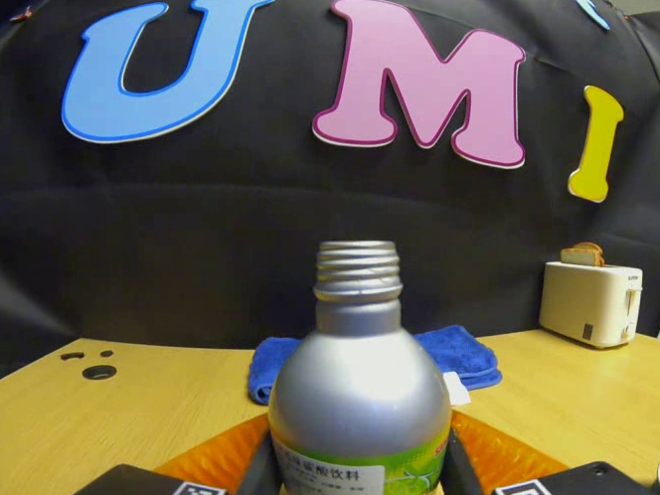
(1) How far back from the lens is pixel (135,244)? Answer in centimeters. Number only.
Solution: 37.7
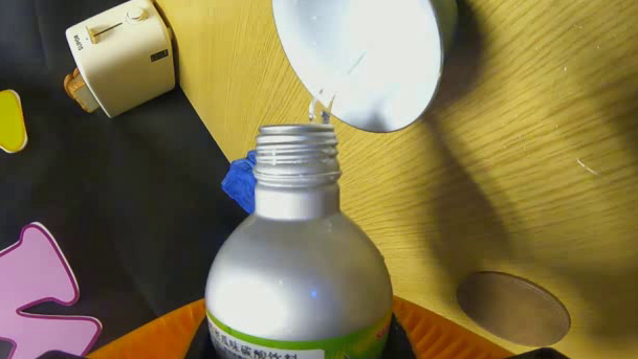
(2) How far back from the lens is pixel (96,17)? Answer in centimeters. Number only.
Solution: 33.6
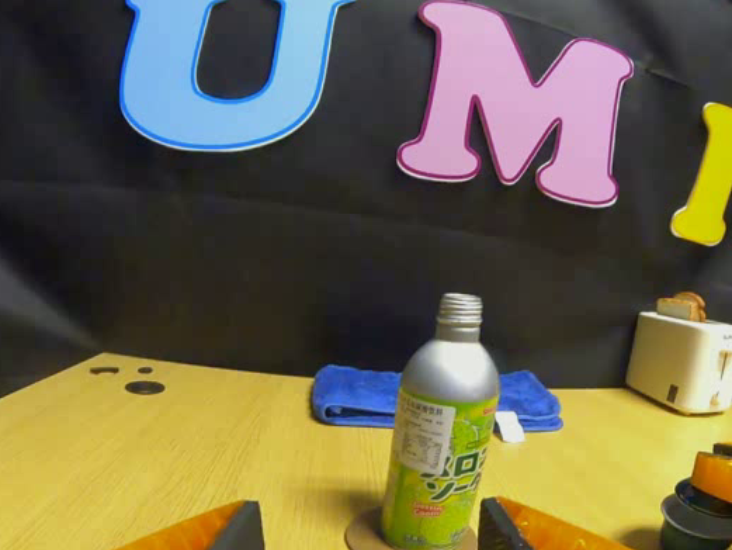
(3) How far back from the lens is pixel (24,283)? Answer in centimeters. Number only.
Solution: 47.4
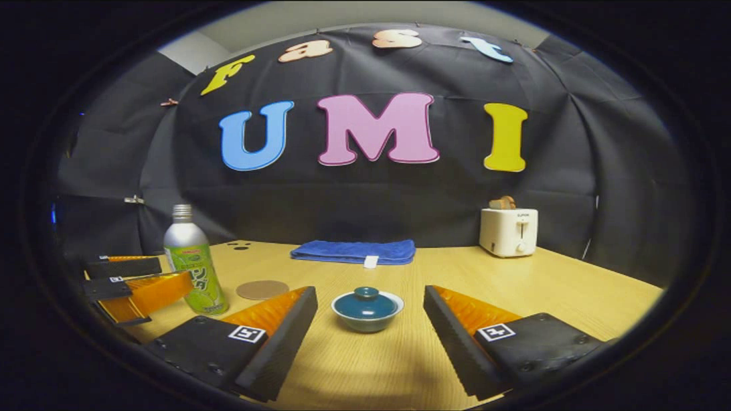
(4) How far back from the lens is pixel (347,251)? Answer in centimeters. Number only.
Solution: 60.8
